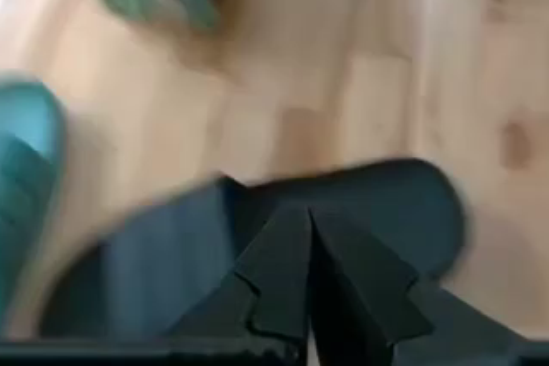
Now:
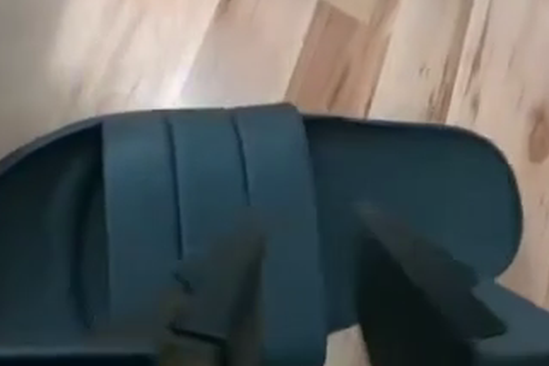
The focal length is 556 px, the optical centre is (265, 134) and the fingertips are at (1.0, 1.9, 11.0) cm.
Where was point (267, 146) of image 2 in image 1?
[189, 215]
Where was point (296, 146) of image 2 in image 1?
[211, 209]
